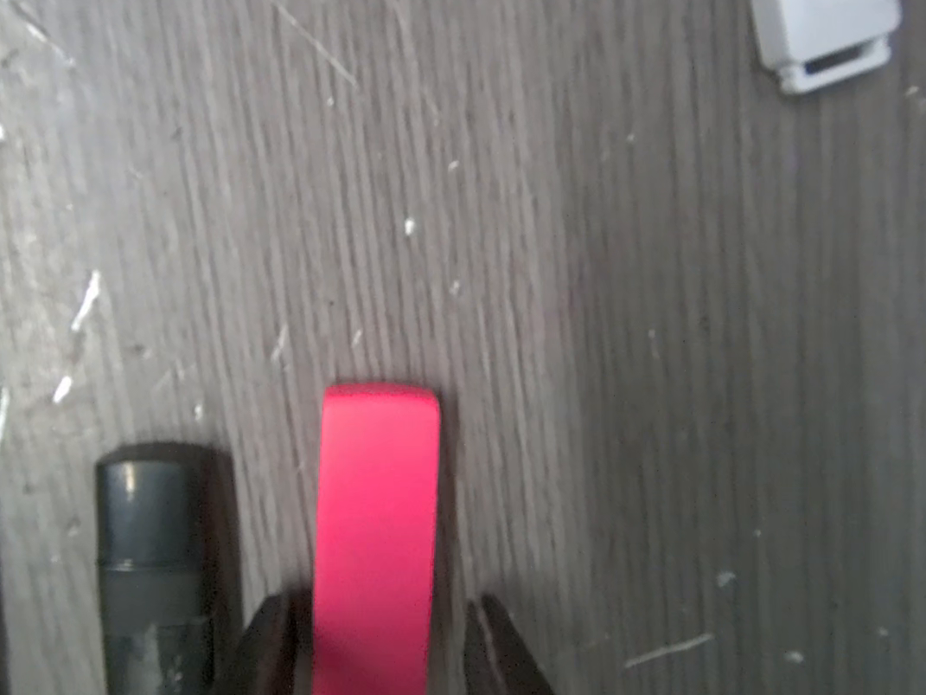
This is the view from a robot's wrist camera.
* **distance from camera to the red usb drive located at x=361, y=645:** 8 cm
